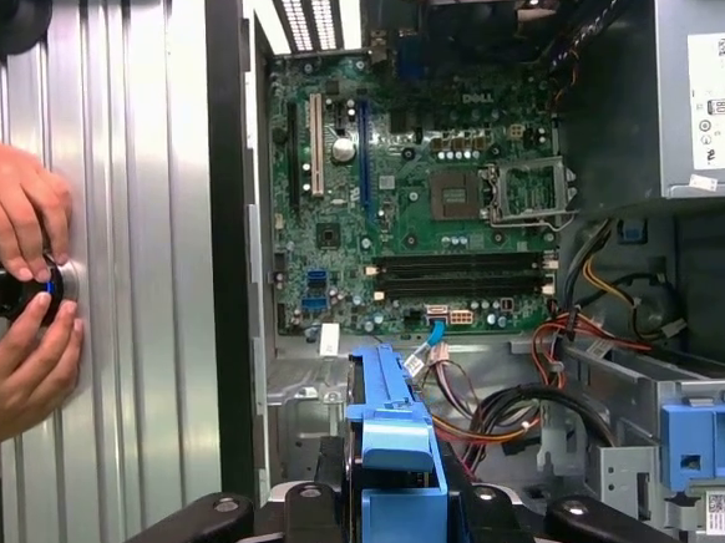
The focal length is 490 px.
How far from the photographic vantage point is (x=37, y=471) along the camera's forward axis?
0.449m

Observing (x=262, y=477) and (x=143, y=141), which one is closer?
(x=262, y=477)

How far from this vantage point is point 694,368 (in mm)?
339

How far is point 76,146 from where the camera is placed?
1.459 ft

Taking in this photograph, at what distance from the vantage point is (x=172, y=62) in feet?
1.456

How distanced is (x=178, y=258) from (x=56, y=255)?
0.104 m

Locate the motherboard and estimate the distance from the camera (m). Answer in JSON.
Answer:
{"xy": [427, 202], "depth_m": 0.427}

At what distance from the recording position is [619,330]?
1.411 ft

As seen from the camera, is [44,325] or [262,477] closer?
[262,477]

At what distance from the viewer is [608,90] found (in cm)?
34.0

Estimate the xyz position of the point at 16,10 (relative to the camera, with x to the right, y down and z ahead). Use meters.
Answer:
(-0.311, -0.235, 0.431)

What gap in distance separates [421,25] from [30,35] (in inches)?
14.40

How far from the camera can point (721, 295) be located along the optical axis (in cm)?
37.6

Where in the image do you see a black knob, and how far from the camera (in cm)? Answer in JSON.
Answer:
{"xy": [10, 290], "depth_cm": 40.1}

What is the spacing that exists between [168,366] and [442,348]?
0.815 ft

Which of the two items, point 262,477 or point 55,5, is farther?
point 55,5

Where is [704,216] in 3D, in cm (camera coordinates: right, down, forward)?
(27.2, -4.4, 39.4)

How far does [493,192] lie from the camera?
0.419m

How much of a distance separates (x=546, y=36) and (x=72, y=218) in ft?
1.389
